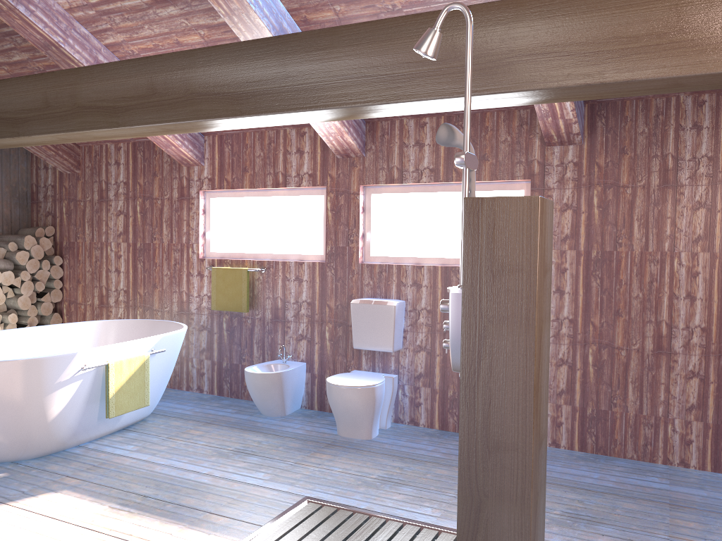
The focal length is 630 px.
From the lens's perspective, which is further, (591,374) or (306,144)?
(306,144)

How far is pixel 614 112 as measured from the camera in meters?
3.85

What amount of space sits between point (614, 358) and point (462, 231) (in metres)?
2.13

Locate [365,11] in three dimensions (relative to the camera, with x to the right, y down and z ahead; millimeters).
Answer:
(26, -1472, 3551)

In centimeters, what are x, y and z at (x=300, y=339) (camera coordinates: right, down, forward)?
(-48, 54, 494)

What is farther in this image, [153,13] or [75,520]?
[153,13]

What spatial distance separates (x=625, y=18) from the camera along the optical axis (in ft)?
8.22

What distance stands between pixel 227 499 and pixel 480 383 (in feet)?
5.57

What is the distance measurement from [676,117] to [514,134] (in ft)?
3.14

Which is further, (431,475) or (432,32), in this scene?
(431,475)

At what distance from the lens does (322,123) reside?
4315 mm

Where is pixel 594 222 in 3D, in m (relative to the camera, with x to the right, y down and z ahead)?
(1.47, -0.30, 3.92)

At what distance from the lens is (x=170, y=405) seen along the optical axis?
4989 mm

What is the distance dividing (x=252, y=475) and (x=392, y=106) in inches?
84.6

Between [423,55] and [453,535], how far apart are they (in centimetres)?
206

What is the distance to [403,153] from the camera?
449 cm

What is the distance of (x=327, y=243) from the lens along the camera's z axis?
4801 millimetres

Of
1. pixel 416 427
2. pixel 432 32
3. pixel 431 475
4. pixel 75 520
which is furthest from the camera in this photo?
pixel 416 427

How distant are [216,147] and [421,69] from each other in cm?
280

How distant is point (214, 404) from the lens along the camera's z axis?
503 centimetres

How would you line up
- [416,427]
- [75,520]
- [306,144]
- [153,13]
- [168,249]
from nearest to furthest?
[75,520] → [153,13] → [416,427] → [306,144] → [168,249]

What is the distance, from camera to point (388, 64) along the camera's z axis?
2.96 meters

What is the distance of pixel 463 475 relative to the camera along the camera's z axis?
2.18 meters
